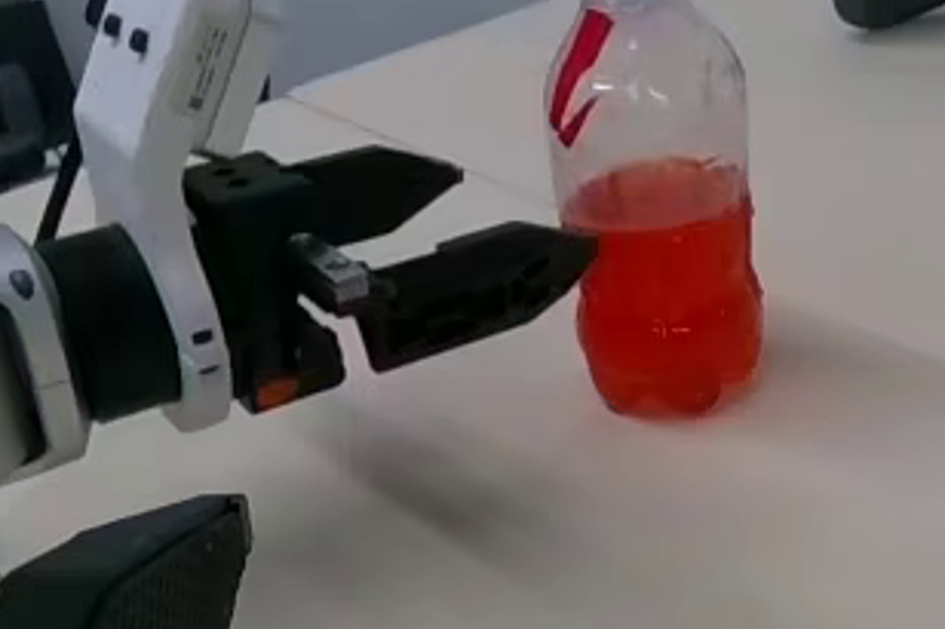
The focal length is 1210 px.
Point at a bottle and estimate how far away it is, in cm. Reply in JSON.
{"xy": [648, 87], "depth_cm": 34.1}
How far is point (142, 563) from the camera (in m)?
0.08
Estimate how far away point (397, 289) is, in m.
0.31
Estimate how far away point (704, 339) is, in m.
0.38
